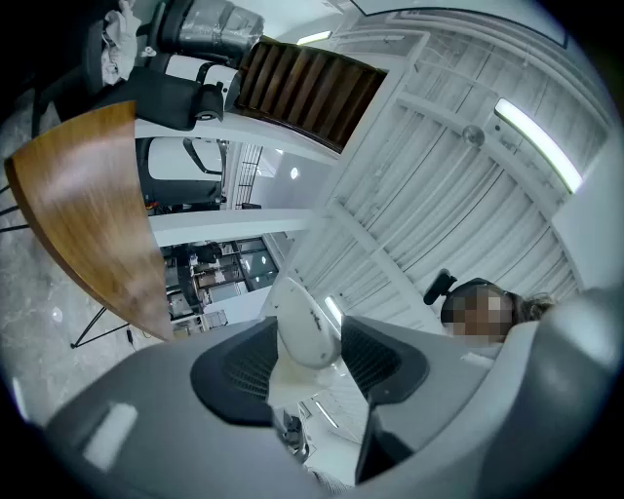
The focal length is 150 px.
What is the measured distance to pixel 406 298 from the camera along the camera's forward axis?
158.0 centimetres

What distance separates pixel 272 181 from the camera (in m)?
7.747

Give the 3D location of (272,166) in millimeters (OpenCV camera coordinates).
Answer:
(-2106, -4425, 7179)

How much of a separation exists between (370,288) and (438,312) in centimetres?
95.0

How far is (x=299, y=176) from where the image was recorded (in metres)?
6.157

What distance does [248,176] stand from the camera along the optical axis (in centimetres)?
682.4

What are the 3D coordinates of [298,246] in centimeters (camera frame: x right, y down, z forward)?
(-24.3, -4.0, 275.6)

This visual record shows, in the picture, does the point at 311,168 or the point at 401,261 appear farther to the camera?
the point at 311,168

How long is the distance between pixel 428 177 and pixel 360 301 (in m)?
1.933

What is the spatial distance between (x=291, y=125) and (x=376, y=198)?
1.706 m

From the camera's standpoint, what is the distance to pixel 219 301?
5.366 meters

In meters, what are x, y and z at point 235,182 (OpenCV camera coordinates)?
(-3.757, -3.237, 6.437)

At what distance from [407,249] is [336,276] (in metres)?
1.249

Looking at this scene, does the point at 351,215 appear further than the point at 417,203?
Yes

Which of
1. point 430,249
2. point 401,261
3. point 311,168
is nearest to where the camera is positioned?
point 430,249

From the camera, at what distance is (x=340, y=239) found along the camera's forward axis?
231.5cm

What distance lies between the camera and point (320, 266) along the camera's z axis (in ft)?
9.133

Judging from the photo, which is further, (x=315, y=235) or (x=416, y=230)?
(x=315, y=235)

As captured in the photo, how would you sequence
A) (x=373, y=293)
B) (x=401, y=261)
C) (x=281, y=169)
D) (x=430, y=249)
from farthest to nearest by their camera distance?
1. (x=281, y=169)
2. (x=373, y=293)
3. (x=401, y=261)
4. (x=430, y=249)

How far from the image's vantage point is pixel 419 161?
4.202 feet

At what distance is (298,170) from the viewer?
6.133 metres

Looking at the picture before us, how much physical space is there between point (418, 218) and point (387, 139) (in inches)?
41.67

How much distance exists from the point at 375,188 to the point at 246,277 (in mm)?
6851
